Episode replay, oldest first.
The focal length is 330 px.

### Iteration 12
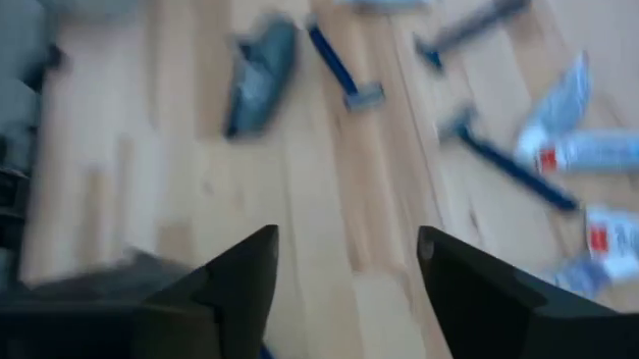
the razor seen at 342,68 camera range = 12.5 inches
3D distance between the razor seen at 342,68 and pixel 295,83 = 2.0 inches

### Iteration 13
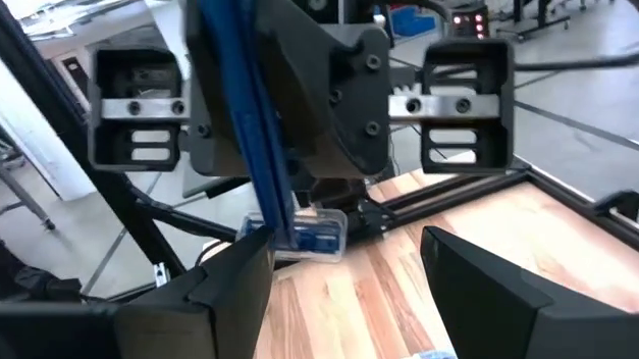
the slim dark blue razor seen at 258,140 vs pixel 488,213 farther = Pixel 488,213

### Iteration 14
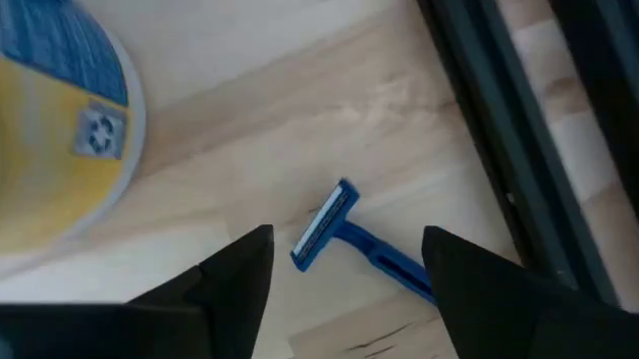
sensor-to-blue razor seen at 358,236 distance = 5.5 inches

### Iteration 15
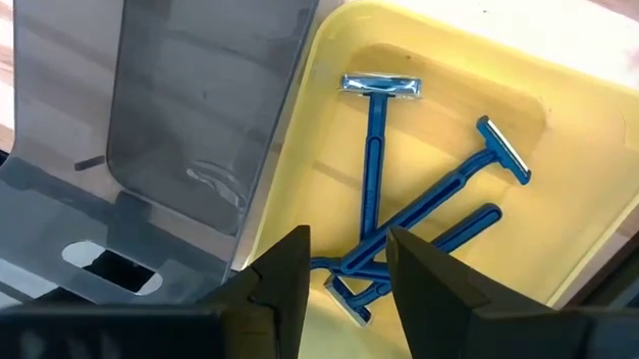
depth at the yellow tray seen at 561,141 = 6.8 inches
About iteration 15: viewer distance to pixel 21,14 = 8.3 inches

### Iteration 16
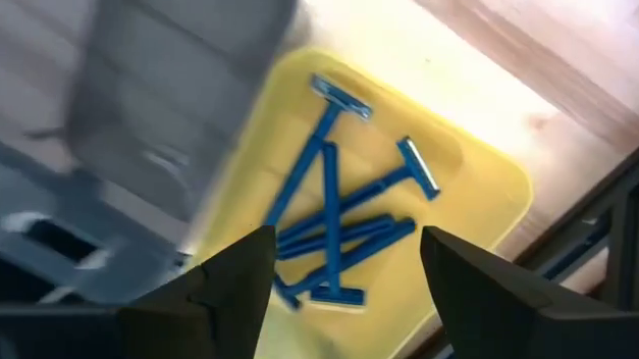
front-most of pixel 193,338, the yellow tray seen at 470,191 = Pixel 193,338
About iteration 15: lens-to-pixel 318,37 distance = 7.1 inches
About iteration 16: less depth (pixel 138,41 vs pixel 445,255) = Pixel 445,255
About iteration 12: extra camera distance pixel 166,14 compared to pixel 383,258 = 5.0 inches
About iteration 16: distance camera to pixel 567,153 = 7.8 inches
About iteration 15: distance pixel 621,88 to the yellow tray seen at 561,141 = 1.3 inches
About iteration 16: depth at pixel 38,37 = 8.5 inches
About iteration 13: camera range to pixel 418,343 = 17.9 inches
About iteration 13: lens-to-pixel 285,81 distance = 3.3 inches
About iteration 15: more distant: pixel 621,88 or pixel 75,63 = Pixel 75,63
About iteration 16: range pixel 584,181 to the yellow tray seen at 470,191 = 2.6 inches
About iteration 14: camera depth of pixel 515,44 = 5.6 inches
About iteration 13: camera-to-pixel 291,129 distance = 3.9 inches
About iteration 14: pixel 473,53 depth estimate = 5.1 inches
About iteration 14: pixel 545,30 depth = 5.6 inches
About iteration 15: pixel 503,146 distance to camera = 6.7 inches
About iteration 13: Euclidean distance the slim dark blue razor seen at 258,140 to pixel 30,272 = 30.6 inches
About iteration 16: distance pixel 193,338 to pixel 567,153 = 9.0 inches
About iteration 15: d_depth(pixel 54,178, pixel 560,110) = 1.2 inches
